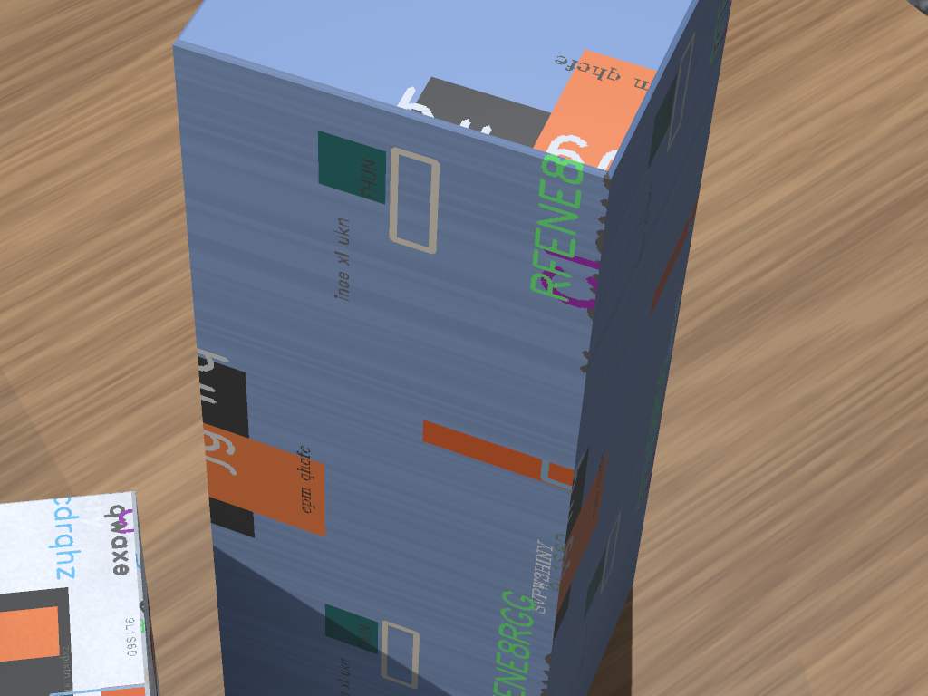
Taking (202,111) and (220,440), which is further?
(220,440)

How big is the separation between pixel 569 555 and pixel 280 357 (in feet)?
0.22

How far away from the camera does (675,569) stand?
556 mm

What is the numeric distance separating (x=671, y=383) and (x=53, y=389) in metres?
0.16

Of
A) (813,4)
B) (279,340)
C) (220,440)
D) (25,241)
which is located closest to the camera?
(279,340)

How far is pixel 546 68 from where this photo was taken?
0.36 m

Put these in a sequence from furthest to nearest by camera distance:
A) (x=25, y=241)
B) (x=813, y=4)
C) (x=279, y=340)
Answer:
(x=813, y=4) > (x=25, y=241) > (x=279, y=340)

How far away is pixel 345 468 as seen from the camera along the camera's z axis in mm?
432

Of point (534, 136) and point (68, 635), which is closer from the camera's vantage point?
point (534, 136)

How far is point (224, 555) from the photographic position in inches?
18.54

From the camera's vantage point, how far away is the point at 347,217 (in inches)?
14.89

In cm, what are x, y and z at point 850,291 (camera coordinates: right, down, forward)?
(10.2, -1.5, 61.4)

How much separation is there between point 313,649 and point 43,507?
0.06 metres

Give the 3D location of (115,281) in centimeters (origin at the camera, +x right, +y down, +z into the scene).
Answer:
(-9.1, -1.7, 60.7)

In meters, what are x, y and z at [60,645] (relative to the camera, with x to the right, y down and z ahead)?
(-0.077, 0.057, 0.444)

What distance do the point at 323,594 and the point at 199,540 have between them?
0.10 metres

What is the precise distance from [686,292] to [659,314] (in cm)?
16.6

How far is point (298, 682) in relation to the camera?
49.8 cm

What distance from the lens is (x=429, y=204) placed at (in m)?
0.37

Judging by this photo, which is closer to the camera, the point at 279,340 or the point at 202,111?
the point at 202,111

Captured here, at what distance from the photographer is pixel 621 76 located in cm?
36.2

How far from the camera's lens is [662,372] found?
479 millimetres

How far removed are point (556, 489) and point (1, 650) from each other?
11.4cm
